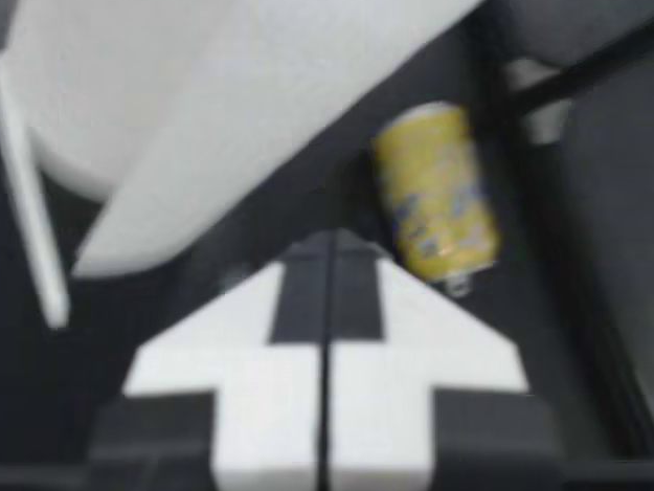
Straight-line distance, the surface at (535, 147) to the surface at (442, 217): 19 cm.
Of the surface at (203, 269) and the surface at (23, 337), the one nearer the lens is the surface at (23, 337).
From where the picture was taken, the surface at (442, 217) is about 46 cm away.
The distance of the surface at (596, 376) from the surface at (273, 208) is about 33 cm.
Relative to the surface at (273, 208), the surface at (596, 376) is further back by 12 cm.
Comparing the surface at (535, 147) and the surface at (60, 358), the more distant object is the surface at (535, 147).
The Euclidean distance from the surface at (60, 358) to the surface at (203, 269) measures 10 cm.
